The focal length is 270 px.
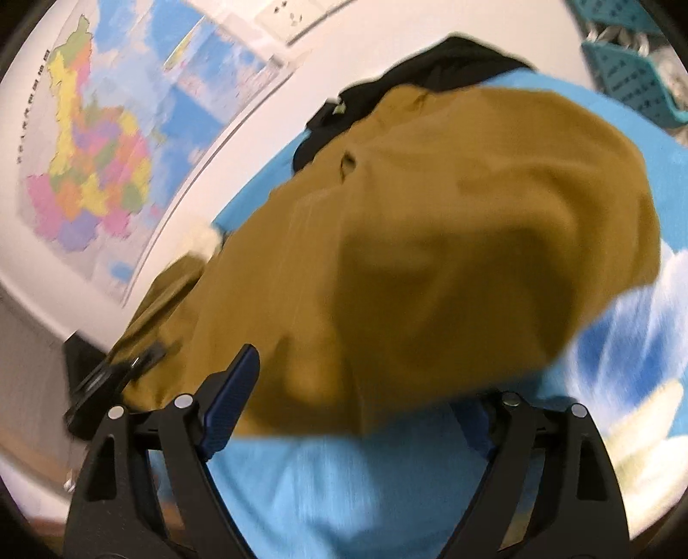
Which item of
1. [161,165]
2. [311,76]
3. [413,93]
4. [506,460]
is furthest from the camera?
[161,165]

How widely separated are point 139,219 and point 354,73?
22.98 inches

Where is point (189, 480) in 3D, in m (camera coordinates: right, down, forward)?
(-0.037, 0.047, 0.041)

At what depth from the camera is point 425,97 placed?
0.207 m

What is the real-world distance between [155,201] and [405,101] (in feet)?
1.856

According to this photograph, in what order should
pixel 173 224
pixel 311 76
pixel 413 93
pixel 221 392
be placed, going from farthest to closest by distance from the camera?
1. pixel 173 224
2. pixel 311 76
3. pixel 413 93
4. pixel 221 392

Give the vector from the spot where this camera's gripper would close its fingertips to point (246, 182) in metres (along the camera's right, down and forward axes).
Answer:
(-0.200, -0.241, 0.360)

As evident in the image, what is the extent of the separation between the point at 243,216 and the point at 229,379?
1.606 feet

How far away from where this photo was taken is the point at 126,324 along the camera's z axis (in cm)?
81.6

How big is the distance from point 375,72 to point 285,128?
19.4cm

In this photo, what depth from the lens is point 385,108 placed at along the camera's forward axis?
0.226 m

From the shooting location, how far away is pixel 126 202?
1.507 ft

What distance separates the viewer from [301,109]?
396 mm

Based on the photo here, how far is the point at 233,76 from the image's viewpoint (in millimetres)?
324

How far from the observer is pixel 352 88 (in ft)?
0.835

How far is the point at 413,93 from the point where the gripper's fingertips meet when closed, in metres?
0.254

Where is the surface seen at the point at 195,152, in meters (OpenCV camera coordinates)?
(-0.296, -0.258, 0.421)

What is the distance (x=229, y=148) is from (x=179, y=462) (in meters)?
0.522

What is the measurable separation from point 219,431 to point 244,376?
2.8cm

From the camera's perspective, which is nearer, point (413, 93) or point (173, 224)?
point (413, 93)

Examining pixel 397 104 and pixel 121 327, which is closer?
pixel 397 104

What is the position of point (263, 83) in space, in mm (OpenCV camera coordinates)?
(-139, -344, 348)

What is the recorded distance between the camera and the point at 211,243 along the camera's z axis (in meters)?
0.464

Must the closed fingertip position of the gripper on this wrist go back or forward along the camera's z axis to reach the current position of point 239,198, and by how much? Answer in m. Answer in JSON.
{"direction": "forward", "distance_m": 0.374}

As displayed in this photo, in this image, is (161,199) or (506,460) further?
(161,199)

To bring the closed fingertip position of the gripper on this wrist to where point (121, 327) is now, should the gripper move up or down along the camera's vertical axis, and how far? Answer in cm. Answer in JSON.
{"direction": "down", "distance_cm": 15.6}

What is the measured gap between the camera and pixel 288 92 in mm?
368
